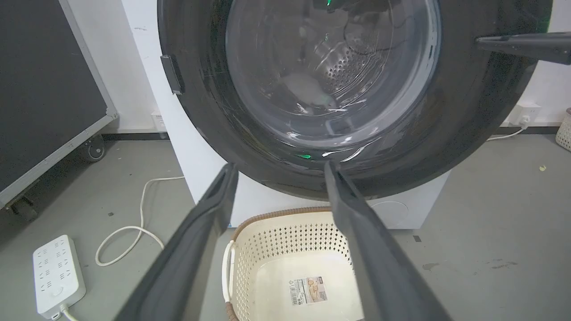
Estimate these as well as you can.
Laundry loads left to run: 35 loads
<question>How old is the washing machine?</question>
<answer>Can't tell from the photo</answer>
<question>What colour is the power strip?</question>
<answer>White</answer>
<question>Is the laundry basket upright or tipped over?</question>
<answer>Upright</answer>
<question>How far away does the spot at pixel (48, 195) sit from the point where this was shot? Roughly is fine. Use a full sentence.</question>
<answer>From the viewpoint of this photo, the spot at pixel (48, 195) is 838 mm away.</answer>
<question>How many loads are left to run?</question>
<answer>There are 35 loads left to run.</answer>
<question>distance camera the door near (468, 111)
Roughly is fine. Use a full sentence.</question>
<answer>The camera sees the door near (468, 111) at a depth of 323 mm.</answer>
